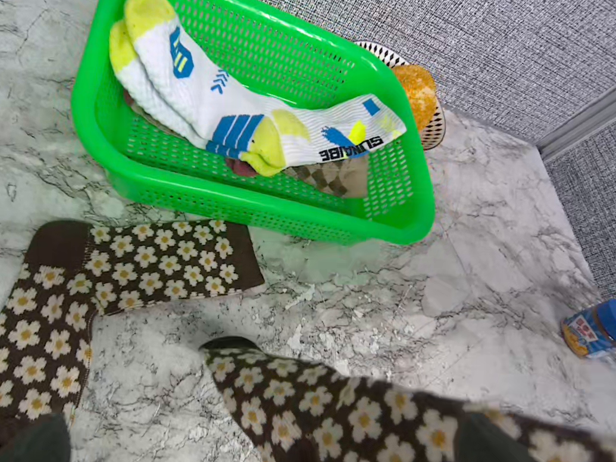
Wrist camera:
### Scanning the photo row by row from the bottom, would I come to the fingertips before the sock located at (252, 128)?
Yes.

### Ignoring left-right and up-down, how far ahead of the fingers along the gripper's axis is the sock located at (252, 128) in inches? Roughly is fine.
Approx. 14 in.

